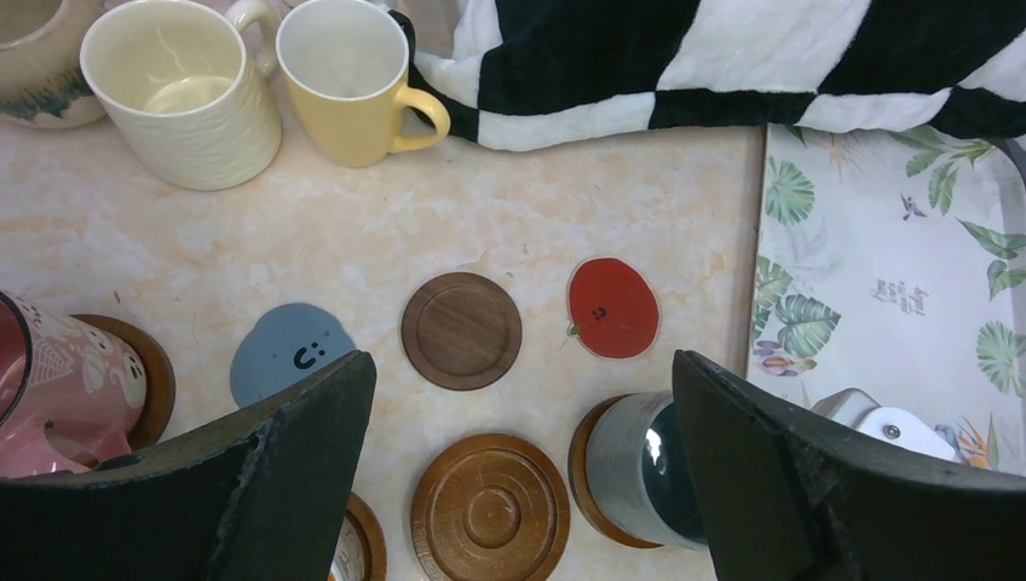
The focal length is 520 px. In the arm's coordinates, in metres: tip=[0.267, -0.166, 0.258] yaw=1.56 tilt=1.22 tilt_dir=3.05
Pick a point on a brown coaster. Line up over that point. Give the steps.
Brown coaster: at (489, 515)
Spot straight below the gripper: (445, 428)
Gap right in the image: about 0.032 m
Gap up in the image: about -0.058 m
Image right, in the arm's axes = (cos(yaw), sin(yaw)) = (cos(1.56), sin(1.56)) = (0.011, 1.000)
Image up, in the arm's axes = (-sin(yaw), cos(yaw)) = (-1.000, 0.011)
Move = gap right * image right + gap up * image up = 0.032 * (0.011, 1.000) + (-0.058) * (-1.000, 0.011) = (0.058, 0.031) m
New position = tip + move = (0.267, -0.166) + (0.058, 0.031) = (0.325, -0.135) m
Distance to move = sqrt(0.058^2 + 0.031^2) = 0.066 m
Lined up already (within 0.02 m)? 0.066 >= 0.02, so no
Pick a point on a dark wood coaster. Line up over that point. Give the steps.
Dark wood coaster: at (604, 525)
Spot straight below the gripper: (445, 428)
Gap right in the image: about 0.114 m
Gap up in the image: about -0.066 m
Image right, in the arm's axes = (cos(yaw), sin(yaw)) = (cos(1.56), sin(1.56)) = (0.011, 1.000)
Image up, in the arm's axes = (-sin(yaw), cos(yaw)) = (-1.000, 0.011)
Move = gap right * image right + gap up * image up = 0.114 * (0.011, 1.000) + (-0.066) * (-1.000, 0.011) = (0.067, 0.113) m
New position = tip + move = (0.267, -0.166) + (0.067, 0.113) = (0.334, -0.053) m
Distance to move = sqrt(0.067^2 + 0.113^2) = 0.131 m
Lined up already (within 0.02 m)? 0.131 >= 0.02, so no
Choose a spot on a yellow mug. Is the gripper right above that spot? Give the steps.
Yellow mug: at (344, 45)
Spot straight below the gripper: (445, 428)
Gap right in the image: about -0.090 m
Gap up in the image: about 0.247 m
Image right, in the arm's axes = (cos(yaw), sin(yaw)) = (cos(1.56), sin(1.56)) = (0.011, 1.000)
Image up, in the arm's axes = (-sin(yaw), cos(yaw)) = (-1.000, 0.011)
Move = gap right * image right + gap up * image up = -0.090 * (0.011, 1.000) + 0.247 * (-1.000, 0.011) = (-0.248, -0.087) m
New position = tip + move = (0.267, -0.166) + (-0.248, -0.087) = (0.019, -0.253) m
Distance to move = sqrt((-0.248)^2 + (-0.087)^2) = 0.263 m
Lined up (within 0.02 m)? 0.263 >= 0.02, so no
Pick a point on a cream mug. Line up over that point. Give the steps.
Cream mug: at (172, 73)
Spot straight below the gripper: (445, 428)
Gap right in the image: about -0.213 m
Gap up in the image: about 0.241 m
Image right, in the arm's axes = (cos(yaw), sin(yaw)) = (cos(1.56), sin(1.56)) = (0.011, 1.000)
Image up, in the arm's axes = (-sin(yaw), cos(yaw)) = (-1.000, 0.011)
Move = gap right * image right + gap up * image up = -0.213 * (0.011, 1.000) + 0.241 * (-1.000, 0.011) = (-0.243, -0.210) m
New position = tip + move = (0.267, -0.166) + (-0.243, -0.210) = (0.024, -0.376) m
Distance to move = sqrt((-0.243)^2 + (-0.210)^2) = 0.321 m
Lined up already (within 0.02 m)? 0.321 >= 0.02, so no
